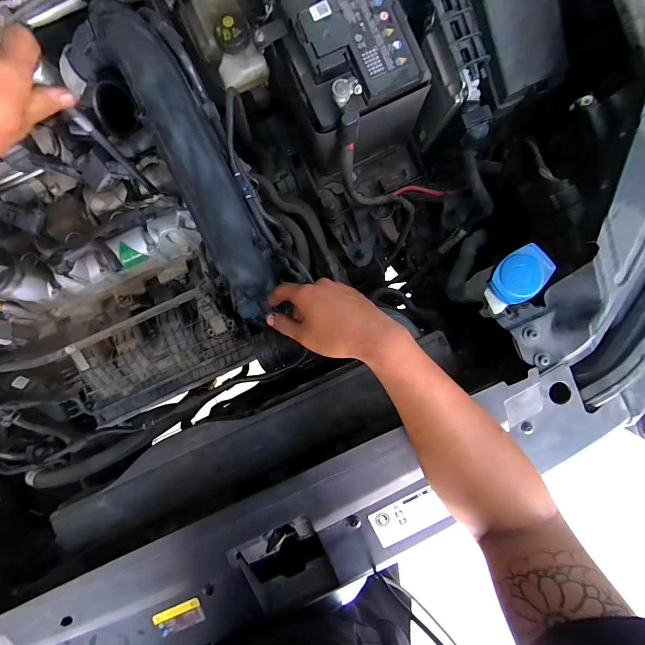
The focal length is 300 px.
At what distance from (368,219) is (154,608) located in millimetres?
677

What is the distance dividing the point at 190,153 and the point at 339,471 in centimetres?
44.1

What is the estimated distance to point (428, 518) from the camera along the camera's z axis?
36.3 centimetres

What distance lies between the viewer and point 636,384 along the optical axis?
1.219ft

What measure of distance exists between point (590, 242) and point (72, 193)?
2.503ft

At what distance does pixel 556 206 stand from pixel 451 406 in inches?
12.28

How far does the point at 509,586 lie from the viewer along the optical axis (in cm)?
26.3

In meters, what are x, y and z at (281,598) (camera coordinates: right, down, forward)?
(-0.052, 0.356, 0.390)

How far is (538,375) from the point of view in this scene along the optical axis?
35.7cm

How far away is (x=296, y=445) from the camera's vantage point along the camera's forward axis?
0.473 metres

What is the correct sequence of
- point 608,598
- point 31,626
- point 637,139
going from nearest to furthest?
point 608,598 → point 637,139 → point 31,626

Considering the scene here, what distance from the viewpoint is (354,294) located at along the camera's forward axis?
336 mm

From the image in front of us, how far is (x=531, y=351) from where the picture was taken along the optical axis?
376 millimetres

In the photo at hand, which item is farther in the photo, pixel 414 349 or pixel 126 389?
pixel 126 389

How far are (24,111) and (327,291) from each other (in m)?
0.315

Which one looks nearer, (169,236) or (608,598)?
(608,598)

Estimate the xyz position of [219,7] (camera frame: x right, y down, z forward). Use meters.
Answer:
(-0.158, -0.481, 0.463)

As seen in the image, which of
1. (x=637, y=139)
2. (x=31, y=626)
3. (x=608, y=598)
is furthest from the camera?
(x=31, y=626)

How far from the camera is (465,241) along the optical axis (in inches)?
23.88

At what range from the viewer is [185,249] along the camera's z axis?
518 mm

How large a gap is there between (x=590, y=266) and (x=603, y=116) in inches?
7.34

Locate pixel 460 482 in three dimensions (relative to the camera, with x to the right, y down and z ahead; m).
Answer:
(0.136, 0.157, 0.298)

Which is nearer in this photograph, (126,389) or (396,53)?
(396,53)
